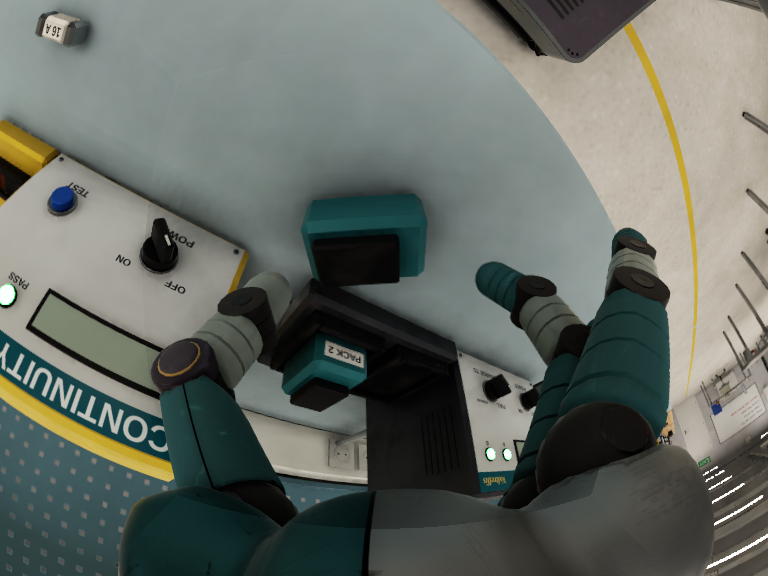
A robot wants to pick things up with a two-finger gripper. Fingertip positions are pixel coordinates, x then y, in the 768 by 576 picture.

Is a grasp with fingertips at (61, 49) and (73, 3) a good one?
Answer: Yes

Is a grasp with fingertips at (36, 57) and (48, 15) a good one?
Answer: No

